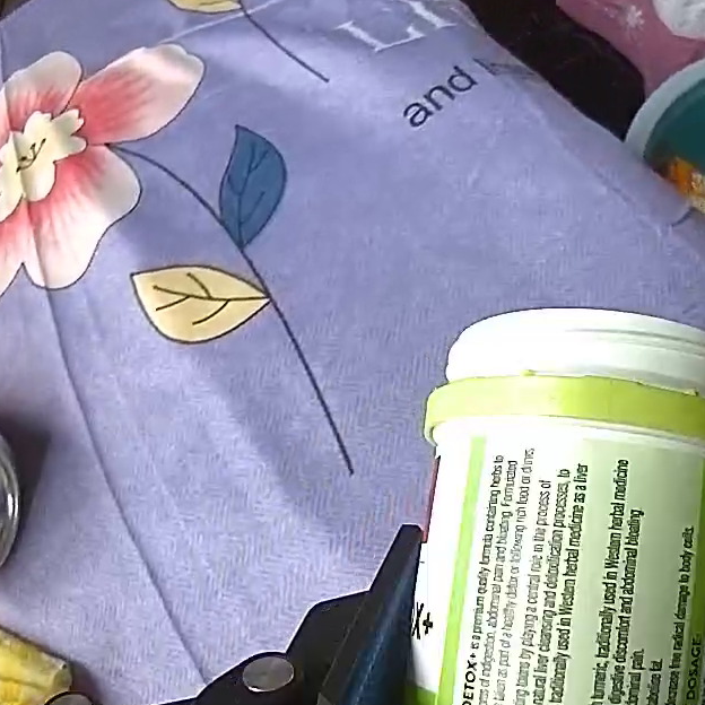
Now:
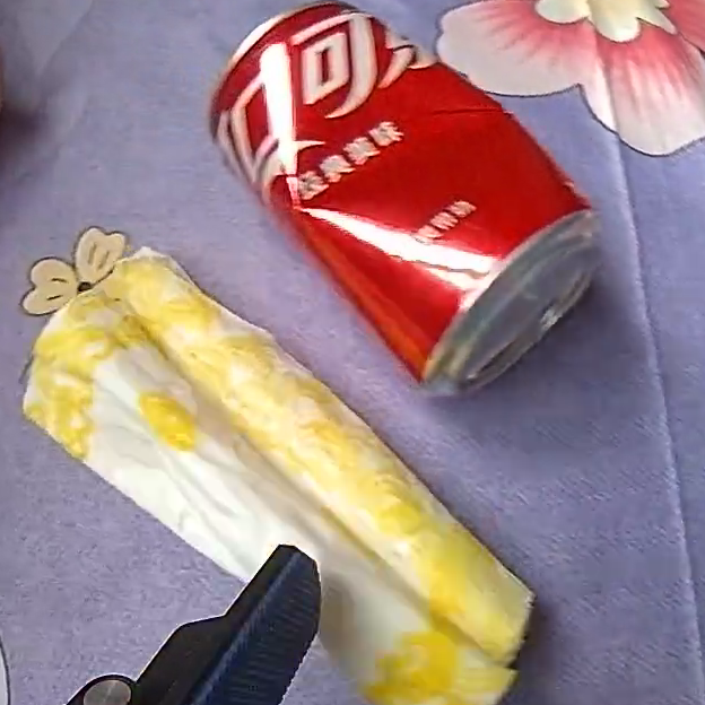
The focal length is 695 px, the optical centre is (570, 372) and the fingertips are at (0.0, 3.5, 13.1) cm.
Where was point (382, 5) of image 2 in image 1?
out of view
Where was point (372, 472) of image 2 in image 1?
out of view
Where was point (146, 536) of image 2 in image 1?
out of view
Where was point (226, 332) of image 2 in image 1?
out of view
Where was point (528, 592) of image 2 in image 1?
[63, 663]
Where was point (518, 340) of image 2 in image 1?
out of view
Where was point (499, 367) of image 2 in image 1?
[4, 547]
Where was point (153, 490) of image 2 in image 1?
out of view
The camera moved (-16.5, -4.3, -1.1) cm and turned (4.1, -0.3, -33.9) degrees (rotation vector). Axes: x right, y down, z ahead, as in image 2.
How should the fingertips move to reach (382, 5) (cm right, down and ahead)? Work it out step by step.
Match in image 1: out of view, so can't triangulate
Depth by eye ≈ 22.4 cm
Right of the camera ≈ -6.9 cm
Down from the camera ≈ -13.5 cm
From the fingertips = (right, down, depth) − fingertips = (-6.9, -13.5, 22.4) − (0.0, 3.5, 13.1) = (-6.9, -17.0, 9.3) cm
Would the fingertips close on that exact spot? no
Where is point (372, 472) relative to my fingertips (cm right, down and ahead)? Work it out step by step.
Match in image 1: out of view, so can't triangulate
Depth by eye ≈ 14.0 cm
Right of the camera = (x − centre x) × depth / focal length = (372 − 570) × 14.0 / 695 = -4.0 cm
Down from the camera = (y − centre y) × depth / focal length = (472 − 372) × 14.0 / 695 = 2.0 cm
From the fingertips = (right, down, depth) − fingertips = (-4.0, 2.0, 14.0) − (0.0, 3.5, 13.1) = (-4.0, -1.5, 0.9) cm
Would the fingertips close on that exact spot? maybe
